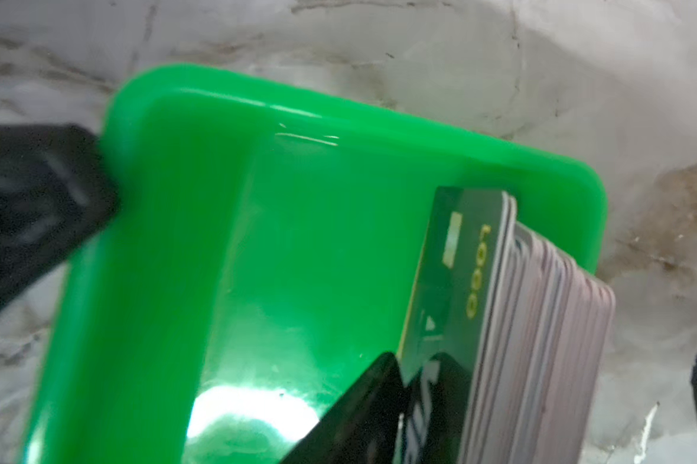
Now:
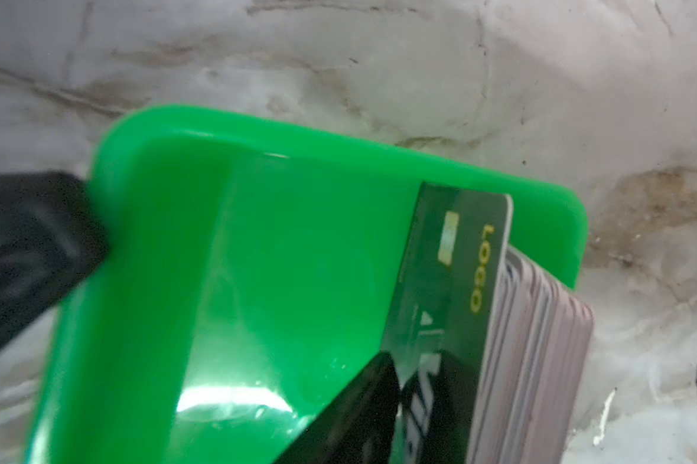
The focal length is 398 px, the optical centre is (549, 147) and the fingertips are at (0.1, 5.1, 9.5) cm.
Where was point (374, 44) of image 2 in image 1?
[410, 39]
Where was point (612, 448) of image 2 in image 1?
out of view
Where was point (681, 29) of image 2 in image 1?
out of view
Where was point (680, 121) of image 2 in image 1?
out of view
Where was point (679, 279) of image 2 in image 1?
out of view
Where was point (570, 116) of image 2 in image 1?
[606, 108]
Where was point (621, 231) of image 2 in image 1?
[661, 230]
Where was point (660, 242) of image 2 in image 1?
out of view
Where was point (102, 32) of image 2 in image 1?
[163, 33]
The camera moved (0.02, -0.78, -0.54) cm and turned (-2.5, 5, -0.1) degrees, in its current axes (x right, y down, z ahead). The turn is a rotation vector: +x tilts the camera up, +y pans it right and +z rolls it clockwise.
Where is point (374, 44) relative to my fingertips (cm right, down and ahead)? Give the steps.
Match in image 1: (410, 39)
Lens distortion: small
Corrected for the turn = (410, 39) rotated by (2.5, -5, 0.1) degrees = (368, 16)
Disparity in y = 16 - 44 = -28 px
Pixels from centre = 16 - 147 = -131 px
Depth = (focal length × move down - pixels from centre × move ahead) / disparity = (398 × (-0.78) - (-131) × (-0.54)) / (-28) = (-310.44 - 70.74) / (-28) = -381.18 / (-28) = 13.6 cm
Right of the camera ≈ -6.0 cm
Down from the camera ≈ -3.3 cm
From the fingertips = (right, down, depth) - fingertips = (-6.0, -3.3, 13.6) - (0.1, 5.1, 9.5) = (-6.1, -8.4, 4.1) cm
Between the fingers? no
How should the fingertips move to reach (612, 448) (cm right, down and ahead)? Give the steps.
Match in image 1: out of view, so can't triangulate
Depth by eye ≈ 13.9 cm
Right of the camera ≈ 2.2 cm
Down from the camera ≈ 9.8 cm
From the fingertips = (right, down, depth) - fingertips = (2.2, 9.8, 13.9) - (0.1, 5.1, 9.5) = (2.1, 4.7, 4.4) cm
Between the fingers? no
